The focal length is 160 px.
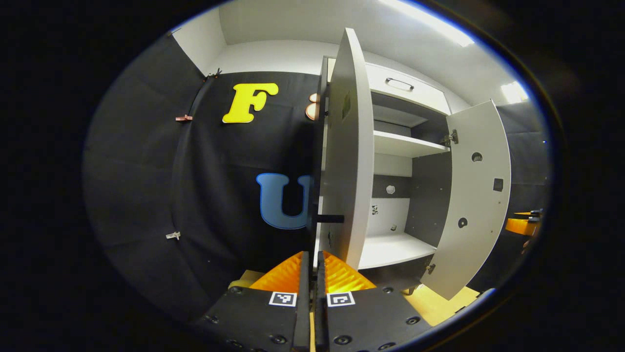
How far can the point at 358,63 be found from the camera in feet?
0.42

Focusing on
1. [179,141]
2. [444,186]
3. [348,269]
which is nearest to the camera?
[348,269]

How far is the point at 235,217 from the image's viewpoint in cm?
71.2

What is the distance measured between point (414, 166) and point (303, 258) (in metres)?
0.79

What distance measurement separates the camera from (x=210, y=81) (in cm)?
66.6

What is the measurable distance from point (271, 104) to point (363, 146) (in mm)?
776

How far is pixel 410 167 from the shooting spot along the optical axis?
0.70 meters

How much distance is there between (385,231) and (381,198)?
0.670ft

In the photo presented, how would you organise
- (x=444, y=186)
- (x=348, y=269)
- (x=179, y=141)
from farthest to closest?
(x=179, y=141) > (x=444, y=186) > (x=348, y=269)

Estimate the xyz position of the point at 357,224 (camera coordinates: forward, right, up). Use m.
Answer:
(0.126, 0.040, -0.045)

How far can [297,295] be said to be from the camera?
64 mm

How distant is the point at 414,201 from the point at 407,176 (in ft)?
0.49

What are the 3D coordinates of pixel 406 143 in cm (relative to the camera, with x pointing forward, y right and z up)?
(45.5, 32.7, 13.9)

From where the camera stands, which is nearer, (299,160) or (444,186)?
(444,186)

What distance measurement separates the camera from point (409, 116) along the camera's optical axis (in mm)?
538

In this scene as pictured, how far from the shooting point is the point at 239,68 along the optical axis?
713 millimetres

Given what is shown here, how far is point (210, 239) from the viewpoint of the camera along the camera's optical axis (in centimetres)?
69.4

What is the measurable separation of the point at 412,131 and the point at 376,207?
50.1cm

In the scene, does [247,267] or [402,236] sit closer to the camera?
[402,236]

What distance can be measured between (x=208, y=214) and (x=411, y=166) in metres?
1.12

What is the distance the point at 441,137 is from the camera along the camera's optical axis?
0.46 metres

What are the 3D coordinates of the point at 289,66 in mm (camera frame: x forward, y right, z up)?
(750, -137, 822)

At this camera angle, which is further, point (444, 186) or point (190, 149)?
point (190, 149)
